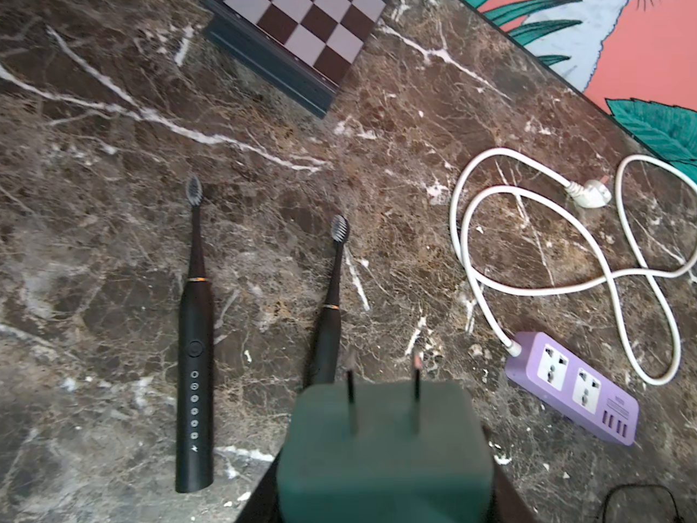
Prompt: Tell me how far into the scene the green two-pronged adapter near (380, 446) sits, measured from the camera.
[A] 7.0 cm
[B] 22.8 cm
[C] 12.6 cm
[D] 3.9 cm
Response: A

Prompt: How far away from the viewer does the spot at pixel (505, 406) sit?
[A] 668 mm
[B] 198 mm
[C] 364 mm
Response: C

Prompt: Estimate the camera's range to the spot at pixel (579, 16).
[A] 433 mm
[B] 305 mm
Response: A

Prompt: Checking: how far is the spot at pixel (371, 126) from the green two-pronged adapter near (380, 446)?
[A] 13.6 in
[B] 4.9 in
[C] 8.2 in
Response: A

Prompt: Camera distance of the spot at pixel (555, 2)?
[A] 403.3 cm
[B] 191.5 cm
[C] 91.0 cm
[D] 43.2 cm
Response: D

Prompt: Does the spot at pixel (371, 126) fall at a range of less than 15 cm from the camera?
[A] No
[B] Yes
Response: A

